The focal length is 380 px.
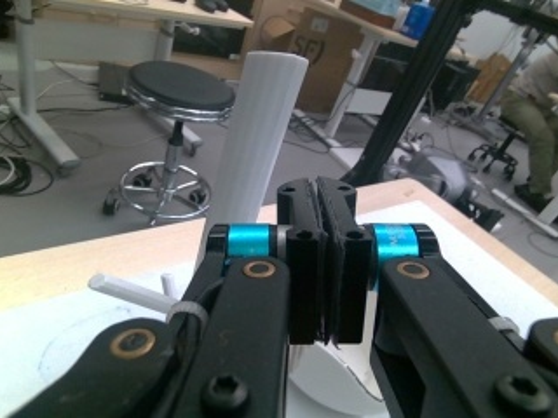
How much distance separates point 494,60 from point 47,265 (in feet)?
15.792

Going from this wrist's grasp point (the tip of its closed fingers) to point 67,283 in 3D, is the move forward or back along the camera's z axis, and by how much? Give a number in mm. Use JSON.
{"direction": "forward", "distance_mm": 214}

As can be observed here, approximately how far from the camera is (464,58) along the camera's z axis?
392.5cm

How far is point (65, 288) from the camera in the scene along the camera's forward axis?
32.2 centimetres

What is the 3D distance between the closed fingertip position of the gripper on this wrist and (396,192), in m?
0.631

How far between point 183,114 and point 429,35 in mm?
875

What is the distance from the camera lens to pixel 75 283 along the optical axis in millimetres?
329

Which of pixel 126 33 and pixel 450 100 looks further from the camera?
pixel 450 100

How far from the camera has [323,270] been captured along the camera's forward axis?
0.089 meters

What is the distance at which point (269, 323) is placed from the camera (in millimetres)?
60

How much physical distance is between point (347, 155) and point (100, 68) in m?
1.533

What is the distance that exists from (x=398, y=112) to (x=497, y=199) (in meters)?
1.655

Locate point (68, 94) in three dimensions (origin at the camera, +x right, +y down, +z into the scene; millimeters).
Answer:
(-1049, -570, 1881)

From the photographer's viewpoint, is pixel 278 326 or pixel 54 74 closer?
pixel 278 326

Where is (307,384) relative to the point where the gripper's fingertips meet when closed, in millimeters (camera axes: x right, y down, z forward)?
(11, 116, 152)

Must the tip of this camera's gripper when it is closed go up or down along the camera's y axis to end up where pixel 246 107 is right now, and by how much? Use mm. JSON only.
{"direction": "up", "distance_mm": 45}

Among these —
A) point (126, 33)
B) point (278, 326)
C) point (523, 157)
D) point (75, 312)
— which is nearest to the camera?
point (278, 326)

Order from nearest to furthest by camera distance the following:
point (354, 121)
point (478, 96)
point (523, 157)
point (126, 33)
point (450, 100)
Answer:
point (126, 33) < point (354, 121) < point (523, 157) < point (450, 100) < point (478, 96)

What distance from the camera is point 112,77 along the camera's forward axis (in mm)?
2076

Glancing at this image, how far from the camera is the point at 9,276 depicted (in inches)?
12.47

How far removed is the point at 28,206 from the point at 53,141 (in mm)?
325

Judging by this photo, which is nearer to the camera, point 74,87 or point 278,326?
point 278,326

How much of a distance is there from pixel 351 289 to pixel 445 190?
2.160 metres

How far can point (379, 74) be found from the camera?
2.385 metres

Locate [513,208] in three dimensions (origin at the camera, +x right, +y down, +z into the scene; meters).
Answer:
(1.593, -0.005, 2.553)

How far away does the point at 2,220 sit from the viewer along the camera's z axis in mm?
1163

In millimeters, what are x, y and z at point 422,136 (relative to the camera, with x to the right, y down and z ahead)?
(1163, -584, 3052)
